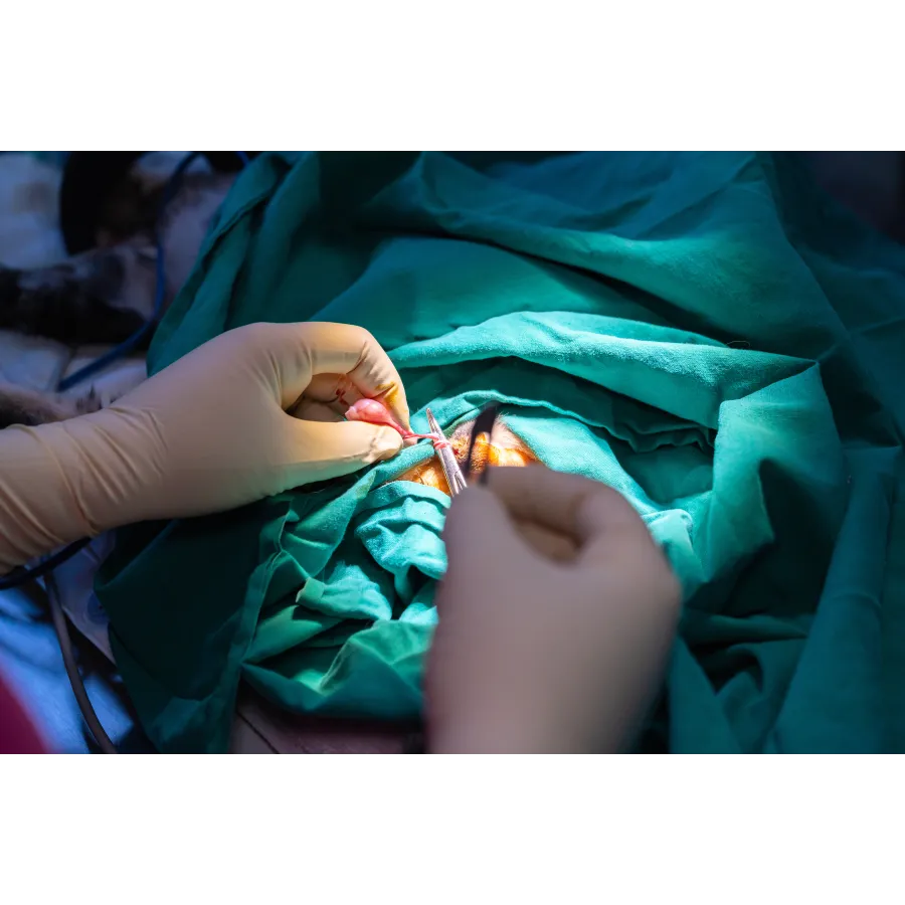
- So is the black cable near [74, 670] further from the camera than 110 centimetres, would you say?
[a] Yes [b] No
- b
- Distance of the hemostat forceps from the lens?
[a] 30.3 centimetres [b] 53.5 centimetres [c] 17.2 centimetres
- b
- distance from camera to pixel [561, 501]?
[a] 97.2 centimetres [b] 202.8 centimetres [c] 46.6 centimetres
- c
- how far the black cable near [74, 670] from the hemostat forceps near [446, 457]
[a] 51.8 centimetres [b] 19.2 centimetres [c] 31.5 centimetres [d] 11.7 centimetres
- b
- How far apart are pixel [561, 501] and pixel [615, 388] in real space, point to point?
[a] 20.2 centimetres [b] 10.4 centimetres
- b
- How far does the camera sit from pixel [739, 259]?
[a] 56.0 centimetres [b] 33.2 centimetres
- a
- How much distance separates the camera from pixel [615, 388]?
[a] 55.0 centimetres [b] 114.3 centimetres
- a
